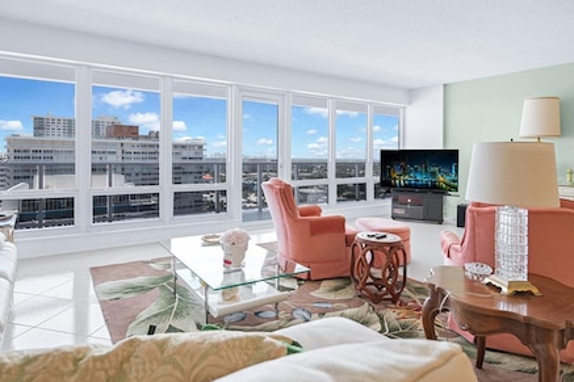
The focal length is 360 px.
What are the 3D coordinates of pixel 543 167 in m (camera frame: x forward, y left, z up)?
(1.70, -1.13, 0.12)

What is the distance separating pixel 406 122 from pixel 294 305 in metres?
5.91

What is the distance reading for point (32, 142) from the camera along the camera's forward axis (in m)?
3.96

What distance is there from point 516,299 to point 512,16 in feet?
10.4

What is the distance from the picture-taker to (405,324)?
268 centimetres

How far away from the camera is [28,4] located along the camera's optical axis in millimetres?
3139

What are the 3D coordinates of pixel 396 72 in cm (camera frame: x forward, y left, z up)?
(608, -181, 201)

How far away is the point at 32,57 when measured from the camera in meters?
3.76

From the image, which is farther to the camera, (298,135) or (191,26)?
(298,135)

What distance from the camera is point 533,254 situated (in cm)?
216

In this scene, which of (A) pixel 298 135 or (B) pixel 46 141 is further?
(A) pixel 298 135

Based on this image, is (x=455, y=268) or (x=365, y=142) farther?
(x=365, y=142)

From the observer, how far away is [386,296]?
3134 mm

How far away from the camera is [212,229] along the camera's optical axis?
522 cm

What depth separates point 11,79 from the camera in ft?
12.5

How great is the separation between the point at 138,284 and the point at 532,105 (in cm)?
571

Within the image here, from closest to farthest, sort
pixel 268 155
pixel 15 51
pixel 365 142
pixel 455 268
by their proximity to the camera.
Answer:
pixel 455 268 < pixel 15 51 < pixel 268 155 < pixel 365 142

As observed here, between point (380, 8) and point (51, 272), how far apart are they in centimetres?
410

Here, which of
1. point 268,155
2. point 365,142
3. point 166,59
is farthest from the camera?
point 365,142

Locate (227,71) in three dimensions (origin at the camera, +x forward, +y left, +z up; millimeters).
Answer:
(5111, 879, 1765)

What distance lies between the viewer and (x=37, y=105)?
156 inches

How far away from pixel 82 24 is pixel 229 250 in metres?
3.09

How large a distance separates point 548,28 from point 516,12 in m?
0.76
